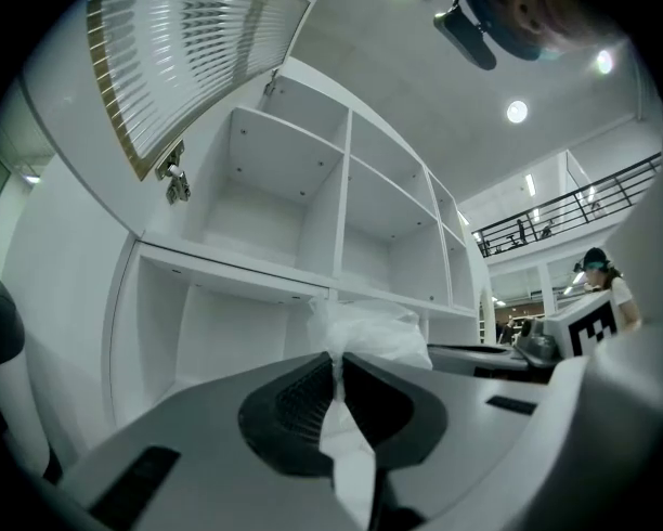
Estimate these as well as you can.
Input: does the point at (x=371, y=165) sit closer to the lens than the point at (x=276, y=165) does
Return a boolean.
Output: false
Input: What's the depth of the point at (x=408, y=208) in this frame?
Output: 50.2 cm
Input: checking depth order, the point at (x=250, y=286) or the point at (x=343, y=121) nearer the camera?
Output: the point at (x=250, y=286)
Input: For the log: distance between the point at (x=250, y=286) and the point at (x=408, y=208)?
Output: 51.8 cm
